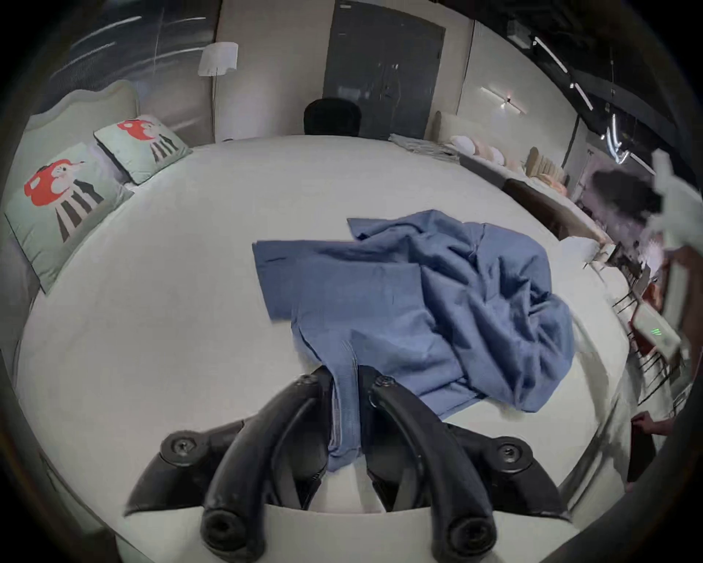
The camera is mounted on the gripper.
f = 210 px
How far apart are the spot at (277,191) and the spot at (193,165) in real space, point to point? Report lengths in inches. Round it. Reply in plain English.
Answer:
Straight-line distance, the spot at (277,191) to the spot at (193,165): 20 inches.
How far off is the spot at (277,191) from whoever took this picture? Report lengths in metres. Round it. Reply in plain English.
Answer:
From where the picture was taken, the spot at (277,191) is about 0.36 metres away.
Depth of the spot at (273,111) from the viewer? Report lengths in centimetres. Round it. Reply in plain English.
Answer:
The range from the camera to the spot at (273,111) is 177 centimetres.
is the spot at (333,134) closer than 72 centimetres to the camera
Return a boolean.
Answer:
false
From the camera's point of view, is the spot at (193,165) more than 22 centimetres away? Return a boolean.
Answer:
true
